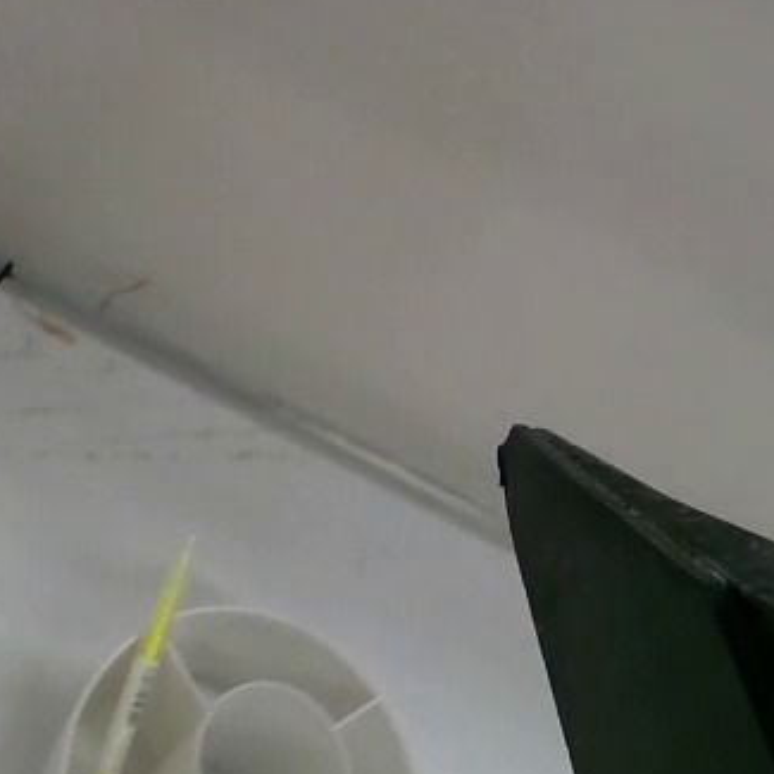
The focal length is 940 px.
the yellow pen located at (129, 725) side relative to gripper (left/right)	left
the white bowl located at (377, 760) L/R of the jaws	right
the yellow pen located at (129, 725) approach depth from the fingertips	29 millimetres
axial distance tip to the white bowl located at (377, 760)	28 millimetres
